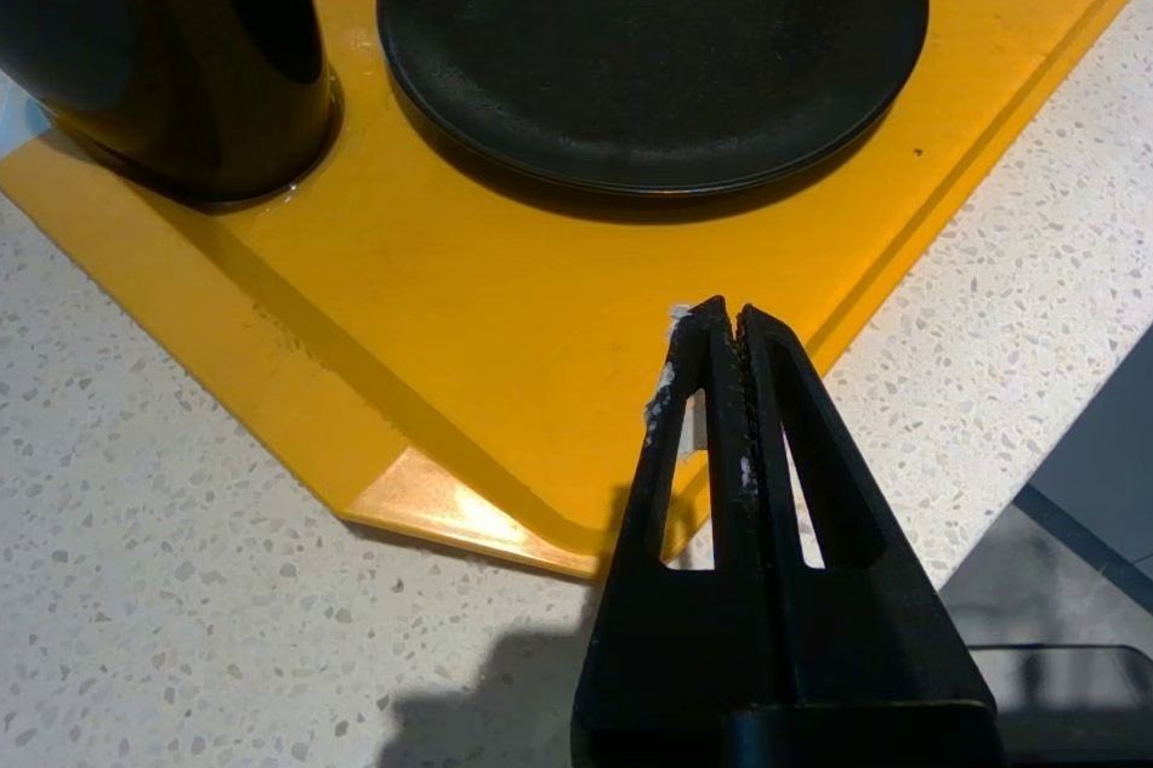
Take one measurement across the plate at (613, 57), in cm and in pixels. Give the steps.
True size ≈ 19.0 cm
Edges: (386, 57), (918, 57)
Size in pixels = 918 − 386 = 532 px
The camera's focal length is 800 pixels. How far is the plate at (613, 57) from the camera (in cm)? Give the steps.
Depth = focal length × true size / size in pixels = 800 × 19.0 / 532 = 28.6 cm
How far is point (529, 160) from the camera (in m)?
0.258
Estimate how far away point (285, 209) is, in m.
0.272
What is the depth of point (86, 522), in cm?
22.4
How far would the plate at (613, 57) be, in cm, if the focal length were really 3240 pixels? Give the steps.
Depth = focal length × true size / size in pixels = 3240 × 19.0 / 532 = 115.7 cm
